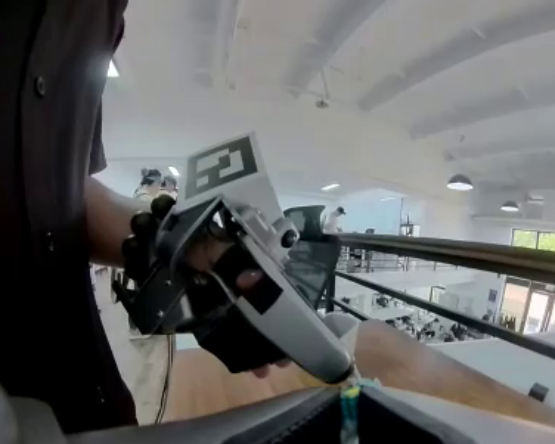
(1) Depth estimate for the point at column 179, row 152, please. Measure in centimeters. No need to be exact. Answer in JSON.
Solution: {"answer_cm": 427}
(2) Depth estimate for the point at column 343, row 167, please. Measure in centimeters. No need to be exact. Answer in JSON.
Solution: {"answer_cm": 480}
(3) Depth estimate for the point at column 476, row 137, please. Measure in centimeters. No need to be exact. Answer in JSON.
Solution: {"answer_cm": 368}
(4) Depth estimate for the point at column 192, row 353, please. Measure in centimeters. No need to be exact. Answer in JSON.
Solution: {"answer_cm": 48}
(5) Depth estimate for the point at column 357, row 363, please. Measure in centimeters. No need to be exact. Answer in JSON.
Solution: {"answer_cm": 39}
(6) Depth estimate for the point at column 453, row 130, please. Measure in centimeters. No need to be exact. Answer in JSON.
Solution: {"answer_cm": 386}
